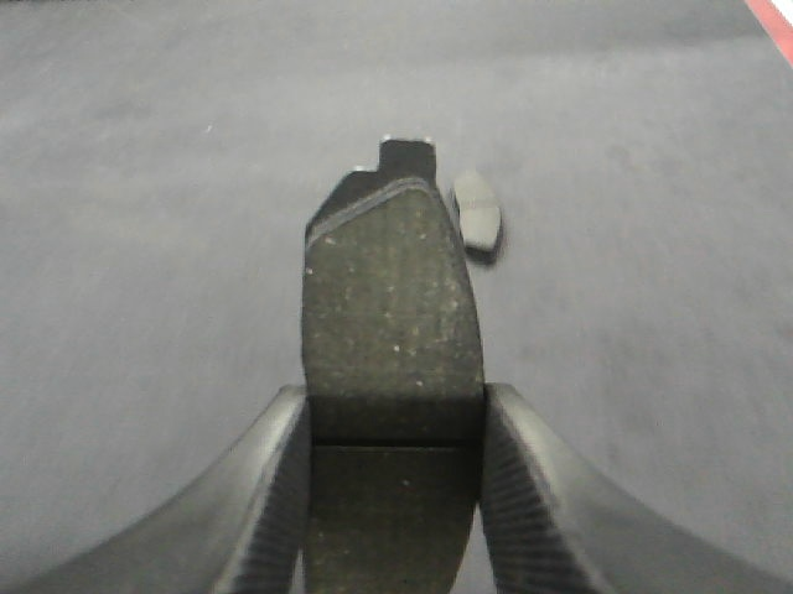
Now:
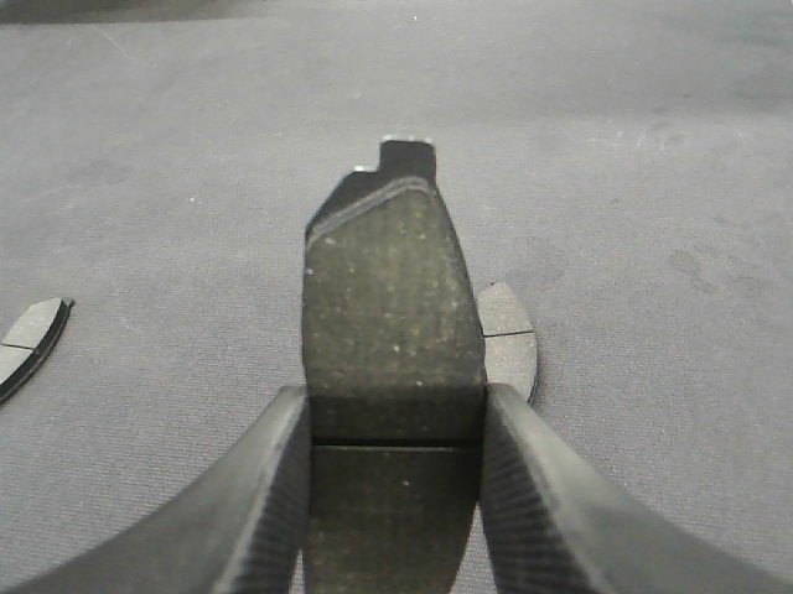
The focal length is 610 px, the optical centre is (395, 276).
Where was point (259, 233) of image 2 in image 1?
[269, 150]
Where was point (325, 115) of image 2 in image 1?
[318, 62]
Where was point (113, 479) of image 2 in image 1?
[170, 319]
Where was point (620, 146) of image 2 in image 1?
[569, 75]
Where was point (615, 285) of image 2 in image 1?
[562, 171]
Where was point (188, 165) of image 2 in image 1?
[202, 104]
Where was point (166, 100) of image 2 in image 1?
[176, 56]
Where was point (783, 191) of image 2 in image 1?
[699, 100]
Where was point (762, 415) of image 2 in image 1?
[670, 247]
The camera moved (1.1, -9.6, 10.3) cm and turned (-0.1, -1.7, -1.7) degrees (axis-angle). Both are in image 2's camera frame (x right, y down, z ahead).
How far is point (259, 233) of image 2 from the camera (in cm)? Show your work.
In image 1: (269, 150)
Lens distortion: small
Without the rotation = (269, 150) rotated by (0.1, 1.7, 1.7) degrees = (291, 146)
Disparity in y = 146 - 233 = -87 px
Pixels from centre = 146 - 276 = -130 px
Depth = (focal length · move down - pixels from centre · move ahead) / disparity = (610 · (-9.6) - (-130) · 10.3) / (-87) = (-5856 - (-1339)) / (-87) = -4517 / (-87) = 51.9 cm
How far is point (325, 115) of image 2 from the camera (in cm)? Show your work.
In image 1: (318, 62)
Lens distortion: small
Without the rotation = (318, 62) rotated by (0.1, 1.7, 1.7) degrees = (343, 60)
Disparity in y = 60 - 115 = -55 px
Pixels from centre = 60 - 276 = -216 px
Depth = (focal length · move down - pixels from centre · move ahead) / disparity = (610 · (-9.6) - (-216) · 10.3) / (-55) = (-5856 - (-2224.8)) / (-55) = -3631.2 / (-55) = 66.0 cm
